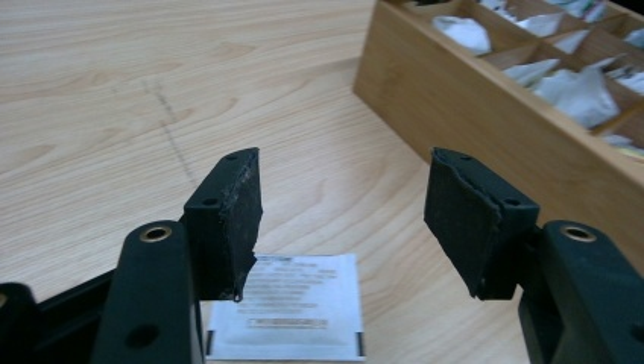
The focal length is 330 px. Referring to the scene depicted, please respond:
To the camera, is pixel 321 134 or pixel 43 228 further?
pixel 321 134

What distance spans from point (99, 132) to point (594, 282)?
242 millimetres

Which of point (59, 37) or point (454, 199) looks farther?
point (59, 37)

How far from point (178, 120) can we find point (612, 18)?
350 millimetres

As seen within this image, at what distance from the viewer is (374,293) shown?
0.17 metres

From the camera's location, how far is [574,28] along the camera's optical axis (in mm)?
251

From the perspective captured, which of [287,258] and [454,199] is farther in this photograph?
[287,258]

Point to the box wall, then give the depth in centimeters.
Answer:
(486,137), 18.5 centimeters

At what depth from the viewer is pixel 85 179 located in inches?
7.16

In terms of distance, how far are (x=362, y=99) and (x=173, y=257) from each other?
22.7 centimetres

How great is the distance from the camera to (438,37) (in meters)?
0.19

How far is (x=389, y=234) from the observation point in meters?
0.19

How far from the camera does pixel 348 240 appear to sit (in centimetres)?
18.2

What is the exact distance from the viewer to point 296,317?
15.2 cm

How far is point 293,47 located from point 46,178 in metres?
0.21

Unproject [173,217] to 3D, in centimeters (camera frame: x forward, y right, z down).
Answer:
(17.5, -7.9, 1.9)

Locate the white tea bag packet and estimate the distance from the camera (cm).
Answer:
(284,314), 15.3 cm

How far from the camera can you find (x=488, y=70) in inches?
6.92

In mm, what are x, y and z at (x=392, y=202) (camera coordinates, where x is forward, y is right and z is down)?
(203, 43, 12)
